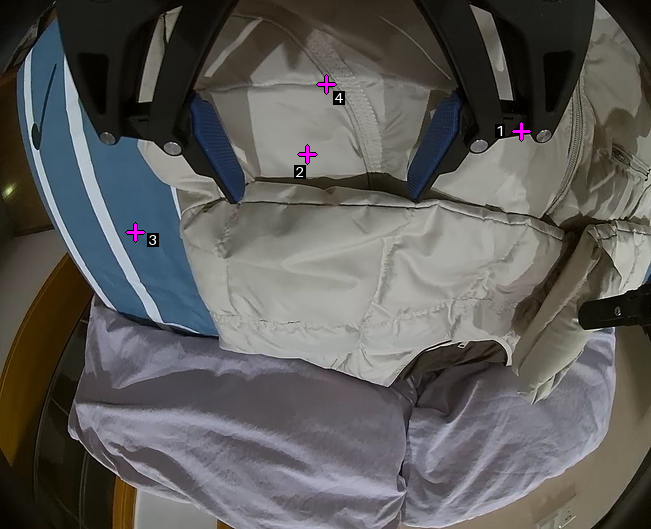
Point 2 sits 109 millimeters from the camera.
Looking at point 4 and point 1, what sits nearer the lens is point 1.
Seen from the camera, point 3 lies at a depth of 205 millimeters.
